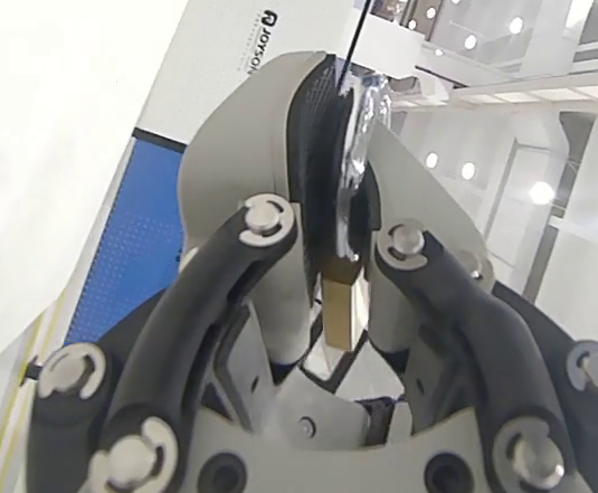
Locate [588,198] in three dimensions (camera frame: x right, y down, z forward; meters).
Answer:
(4.760, -0.711, 8.467)

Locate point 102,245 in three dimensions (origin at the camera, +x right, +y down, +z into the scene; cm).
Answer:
(-114.2, -1.4, 328.6)

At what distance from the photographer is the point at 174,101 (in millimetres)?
3040

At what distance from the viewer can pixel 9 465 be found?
401.4cm

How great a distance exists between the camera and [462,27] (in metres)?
10.182

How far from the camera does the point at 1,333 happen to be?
0.534m

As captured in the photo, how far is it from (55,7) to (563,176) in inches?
396.99

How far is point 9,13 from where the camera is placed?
0.256 metres

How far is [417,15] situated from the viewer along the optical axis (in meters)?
10.135

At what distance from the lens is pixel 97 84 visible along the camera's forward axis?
1.464 ft

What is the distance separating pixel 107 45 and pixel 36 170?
0.112 m

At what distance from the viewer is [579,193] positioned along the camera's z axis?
866.3 centimetres

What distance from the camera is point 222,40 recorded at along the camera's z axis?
2929 millimetres

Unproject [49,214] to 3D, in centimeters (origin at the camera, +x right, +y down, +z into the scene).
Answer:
(-21.8, -2.9, 49.0)
